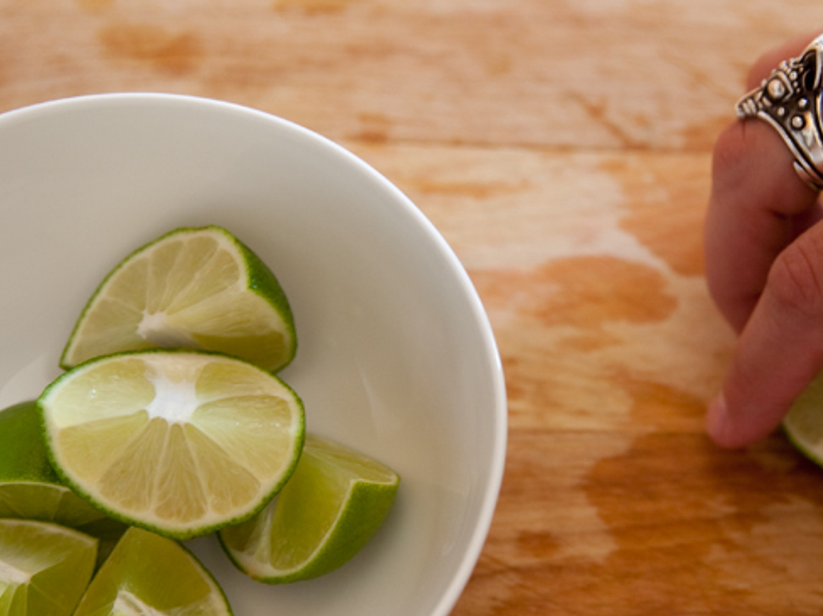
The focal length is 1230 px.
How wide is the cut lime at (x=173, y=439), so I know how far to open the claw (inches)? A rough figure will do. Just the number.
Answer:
2
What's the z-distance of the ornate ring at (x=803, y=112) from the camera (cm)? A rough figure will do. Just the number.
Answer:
23
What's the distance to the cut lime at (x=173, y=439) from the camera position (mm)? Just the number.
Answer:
218
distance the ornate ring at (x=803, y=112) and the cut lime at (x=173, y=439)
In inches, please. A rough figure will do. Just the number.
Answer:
5
